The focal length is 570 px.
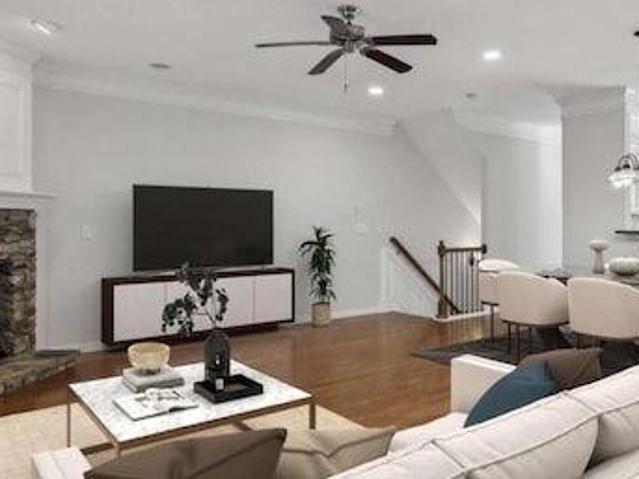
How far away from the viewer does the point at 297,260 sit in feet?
23.1

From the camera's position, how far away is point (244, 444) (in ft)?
3.52

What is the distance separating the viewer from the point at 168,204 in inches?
239

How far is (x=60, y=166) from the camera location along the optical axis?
225 inches

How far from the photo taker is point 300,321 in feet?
23.1

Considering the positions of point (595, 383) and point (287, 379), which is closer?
point (595, 383)

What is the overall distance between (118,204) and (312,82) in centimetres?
228

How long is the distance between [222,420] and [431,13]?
278cm

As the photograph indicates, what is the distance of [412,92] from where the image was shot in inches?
236

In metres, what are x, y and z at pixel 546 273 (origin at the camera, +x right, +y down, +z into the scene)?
(2.02, 0.30, 4.86)

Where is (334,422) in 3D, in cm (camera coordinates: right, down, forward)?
(11, 111, 354)

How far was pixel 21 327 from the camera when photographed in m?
5.19

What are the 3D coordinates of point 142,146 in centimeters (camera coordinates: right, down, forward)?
(-177, -96, 611)

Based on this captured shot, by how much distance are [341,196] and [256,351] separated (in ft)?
8.39

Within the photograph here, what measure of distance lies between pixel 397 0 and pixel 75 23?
231 centimetres

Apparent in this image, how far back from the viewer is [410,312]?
7633mm

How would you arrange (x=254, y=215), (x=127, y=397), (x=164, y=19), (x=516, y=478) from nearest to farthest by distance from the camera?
(x=516, y=478)
(x=127, y=397)
(x=164, y=19)
(x=254, y=215)

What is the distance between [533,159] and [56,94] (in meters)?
6.05

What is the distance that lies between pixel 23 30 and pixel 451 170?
5362 mm

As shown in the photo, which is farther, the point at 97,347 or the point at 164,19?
the point at 97,347

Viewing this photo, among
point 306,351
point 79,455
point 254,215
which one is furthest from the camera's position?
point 254,215

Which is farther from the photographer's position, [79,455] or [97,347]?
[97,347]

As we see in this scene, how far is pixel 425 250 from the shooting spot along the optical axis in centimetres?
808
